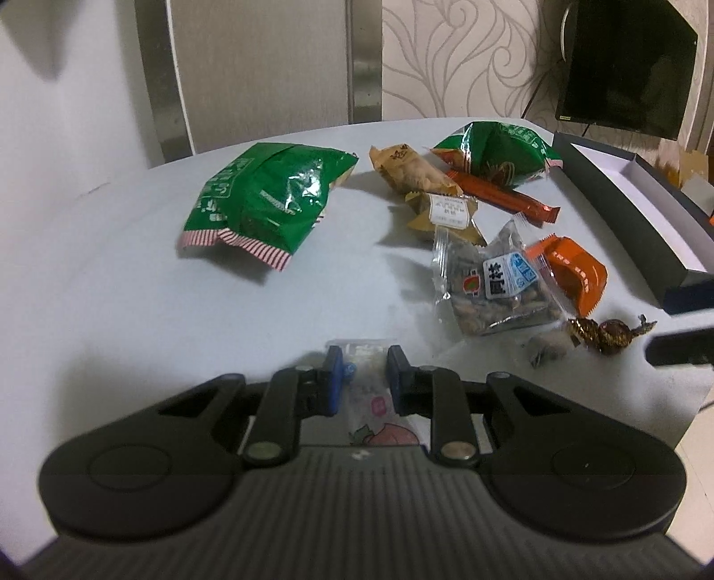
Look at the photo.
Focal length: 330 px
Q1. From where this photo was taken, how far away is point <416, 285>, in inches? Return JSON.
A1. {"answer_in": 8.4}

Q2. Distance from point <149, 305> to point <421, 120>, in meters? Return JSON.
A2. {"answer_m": 0.470}

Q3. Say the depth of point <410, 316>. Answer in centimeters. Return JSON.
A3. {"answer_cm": 19.5}

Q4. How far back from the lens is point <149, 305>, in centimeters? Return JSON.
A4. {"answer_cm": 19.9}

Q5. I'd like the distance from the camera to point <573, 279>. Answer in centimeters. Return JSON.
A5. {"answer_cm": 19.5}

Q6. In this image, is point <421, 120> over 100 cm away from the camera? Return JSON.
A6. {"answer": false}

